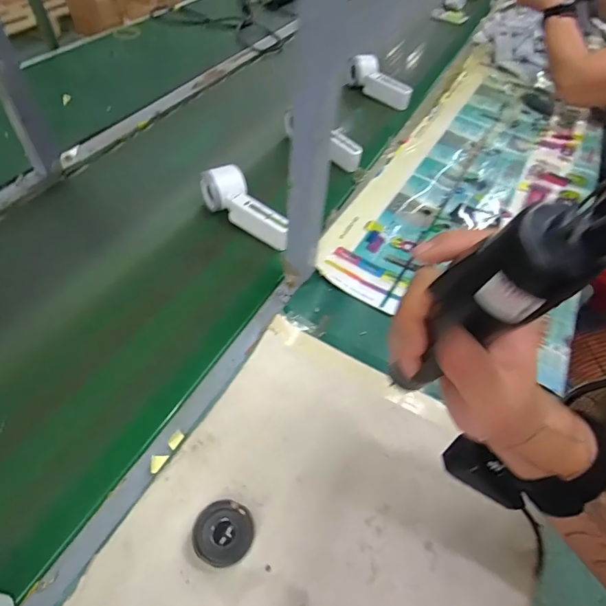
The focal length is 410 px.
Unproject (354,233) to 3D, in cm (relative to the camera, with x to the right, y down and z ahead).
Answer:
(7.6, -10.4, 60.7)

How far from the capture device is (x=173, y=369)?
1.445 feet

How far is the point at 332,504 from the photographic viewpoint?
0.377 metres

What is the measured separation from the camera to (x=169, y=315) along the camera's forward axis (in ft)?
1.474

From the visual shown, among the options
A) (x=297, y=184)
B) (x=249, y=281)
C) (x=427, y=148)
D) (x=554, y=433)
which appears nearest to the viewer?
(x=554, y=433)

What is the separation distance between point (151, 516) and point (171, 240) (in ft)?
1.279

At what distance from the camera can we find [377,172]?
717 millimetres

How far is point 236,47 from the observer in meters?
1.099

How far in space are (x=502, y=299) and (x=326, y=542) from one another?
0.288 meters

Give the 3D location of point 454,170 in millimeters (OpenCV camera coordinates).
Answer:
(282, -246, 760)

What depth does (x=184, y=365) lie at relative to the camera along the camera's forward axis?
17.57 inches

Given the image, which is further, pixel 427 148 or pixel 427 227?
pixel 427 148

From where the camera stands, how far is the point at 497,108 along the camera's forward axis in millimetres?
911

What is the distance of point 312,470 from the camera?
39.4 cm

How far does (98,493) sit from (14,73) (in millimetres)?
547

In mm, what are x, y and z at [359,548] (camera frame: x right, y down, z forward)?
(49, 214, 356)

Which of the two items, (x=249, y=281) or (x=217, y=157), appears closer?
(x=249, y=281)

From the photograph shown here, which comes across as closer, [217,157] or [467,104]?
[217,157]

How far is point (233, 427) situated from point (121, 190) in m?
0.546

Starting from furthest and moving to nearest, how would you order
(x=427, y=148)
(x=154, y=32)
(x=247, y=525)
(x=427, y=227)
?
(x=154, y=32) → (x=427, y=148) → (x=427, y=227) → (x=247, y=525)

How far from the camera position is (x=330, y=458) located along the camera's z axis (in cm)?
40.2

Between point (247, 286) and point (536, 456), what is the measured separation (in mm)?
336

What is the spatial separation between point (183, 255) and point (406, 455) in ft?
1.338
